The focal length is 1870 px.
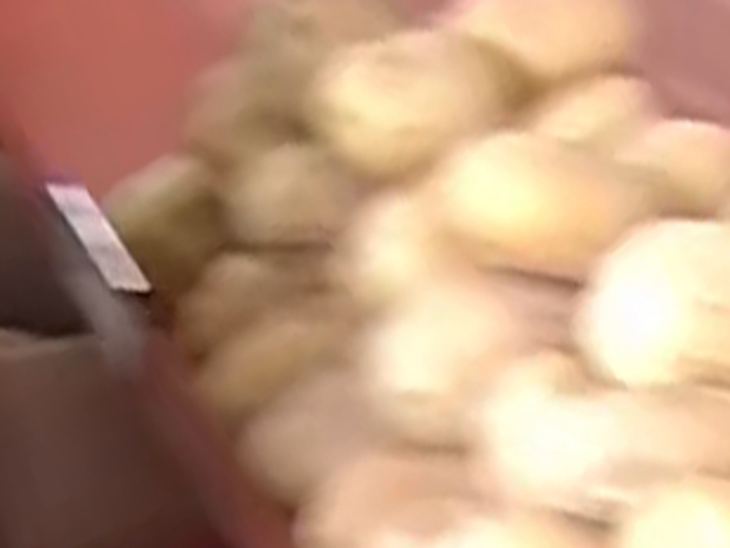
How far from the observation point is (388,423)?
0.592m

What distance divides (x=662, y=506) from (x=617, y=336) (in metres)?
0.076

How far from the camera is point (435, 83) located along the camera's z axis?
629mm

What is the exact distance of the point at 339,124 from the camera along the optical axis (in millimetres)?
640

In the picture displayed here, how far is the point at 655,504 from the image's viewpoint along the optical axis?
18.54 inches

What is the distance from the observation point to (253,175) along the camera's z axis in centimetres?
65.8

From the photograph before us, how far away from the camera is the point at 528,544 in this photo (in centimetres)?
50.6

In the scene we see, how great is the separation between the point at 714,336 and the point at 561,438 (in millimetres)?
54

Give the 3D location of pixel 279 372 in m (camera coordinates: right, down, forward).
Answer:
(-0.030, 0.035, 0.671)

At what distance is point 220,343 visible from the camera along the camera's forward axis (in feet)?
2.237

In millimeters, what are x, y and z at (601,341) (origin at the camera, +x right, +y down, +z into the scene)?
(68, 19, 538)

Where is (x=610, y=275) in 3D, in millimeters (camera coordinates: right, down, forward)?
(72, 0, 549)

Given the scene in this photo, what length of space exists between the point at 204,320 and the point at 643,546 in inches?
10.42

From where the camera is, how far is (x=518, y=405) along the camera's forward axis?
544mm

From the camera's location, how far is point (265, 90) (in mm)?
727
